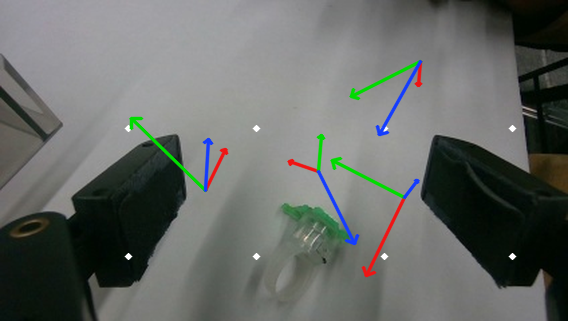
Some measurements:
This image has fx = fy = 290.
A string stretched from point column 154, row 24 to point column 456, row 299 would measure 0.210 m.
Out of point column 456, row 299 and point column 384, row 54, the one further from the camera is point column 384, row 54.
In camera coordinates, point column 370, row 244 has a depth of 0.118 m.
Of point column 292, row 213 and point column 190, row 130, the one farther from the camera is point column 190, row 130.
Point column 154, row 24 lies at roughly 0.177 m from the camera.
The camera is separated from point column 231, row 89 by 0.155 m.
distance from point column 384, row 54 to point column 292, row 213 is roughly 0.124 m
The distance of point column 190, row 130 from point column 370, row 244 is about 0.096 m.
